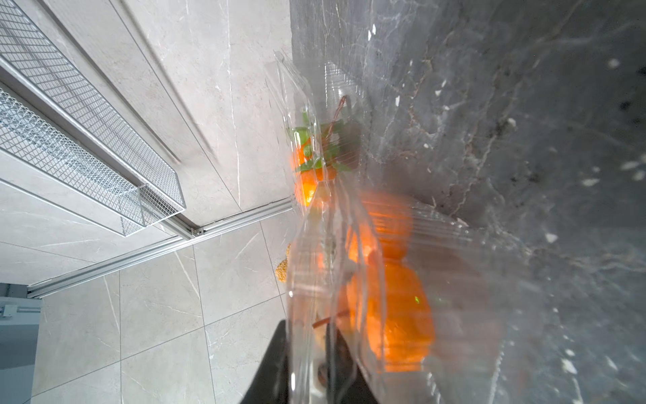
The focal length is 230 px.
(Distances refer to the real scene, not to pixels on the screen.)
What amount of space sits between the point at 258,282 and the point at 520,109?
2.535 ft

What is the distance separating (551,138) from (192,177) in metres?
0.636

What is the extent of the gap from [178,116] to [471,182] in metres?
0.477

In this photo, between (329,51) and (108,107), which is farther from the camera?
(108,107)

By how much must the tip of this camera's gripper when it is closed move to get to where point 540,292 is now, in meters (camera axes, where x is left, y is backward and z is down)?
(-0.108, -0.011, -0.011)

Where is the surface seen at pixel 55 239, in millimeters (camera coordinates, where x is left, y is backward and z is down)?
(670, -591, 90)

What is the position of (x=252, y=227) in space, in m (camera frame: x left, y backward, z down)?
(0.218, -0.834, 0.084)

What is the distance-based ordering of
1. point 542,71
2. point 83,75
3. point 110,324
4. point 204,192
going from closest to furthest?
1. point 542,71
2. point 83,75
3. point 204,192
4. point 110,324

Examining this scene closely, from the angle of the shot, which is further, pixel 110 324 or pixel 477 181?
pixel 110 324

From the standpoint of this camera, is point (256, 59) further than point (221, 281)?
No

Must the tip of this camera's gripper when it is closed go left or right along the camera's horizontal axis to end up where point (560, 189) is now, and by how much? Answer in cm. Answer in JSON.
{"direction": "right", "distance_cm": 9.6}

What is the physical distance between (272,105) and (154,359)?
77.7 centimetres

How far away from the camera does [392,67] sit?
0.157 m

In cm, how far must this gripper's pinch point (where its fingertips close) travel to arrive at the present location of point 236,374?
74.5

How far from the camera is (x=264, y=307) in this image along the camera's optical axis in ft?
2.400

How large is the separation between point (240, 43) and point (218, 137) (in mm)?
201

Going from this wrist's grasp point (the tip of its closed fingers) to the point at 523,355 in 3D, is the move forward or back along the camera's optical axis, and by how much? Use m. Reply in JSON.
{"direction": "forward", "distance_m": 0.029}

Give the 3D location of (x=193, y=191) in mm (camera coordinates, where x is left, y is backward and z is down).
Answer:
(328, -634, -29)

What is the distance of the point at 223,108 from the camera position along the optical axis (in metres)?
0.447

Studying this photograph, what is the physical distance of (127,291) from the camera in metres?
0.762

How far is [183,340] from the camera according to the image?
2.310 ft

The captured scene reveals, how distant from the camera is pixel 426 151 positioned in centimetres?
15.0

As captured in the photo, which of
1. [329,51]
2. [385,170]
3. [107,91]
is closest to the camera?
[385,170]

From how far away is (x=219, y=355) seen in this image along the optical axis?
2.253 feet

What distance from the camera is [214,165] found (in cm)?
57.4

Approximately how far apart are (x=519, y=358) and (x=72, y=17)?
1.701 feet

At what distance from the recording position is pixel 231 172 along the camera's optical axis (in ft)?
2.037
